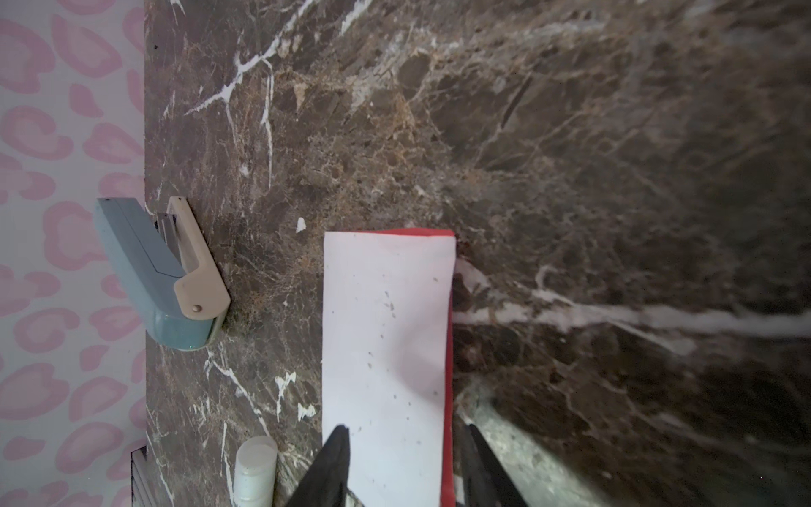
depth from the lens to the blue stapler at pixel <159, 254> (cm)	23
